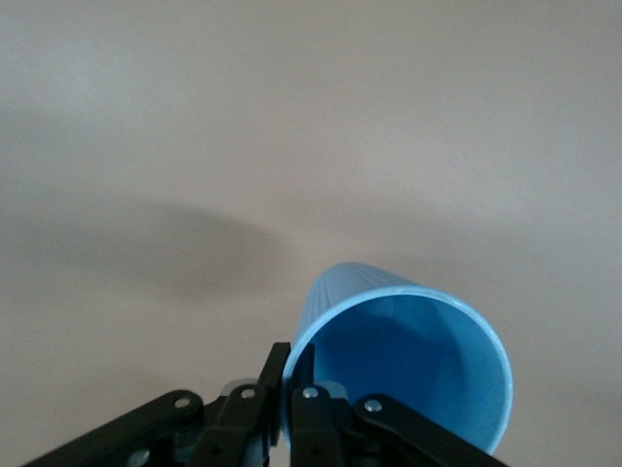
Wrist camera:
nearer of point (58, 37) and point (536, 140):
point (58, 37)
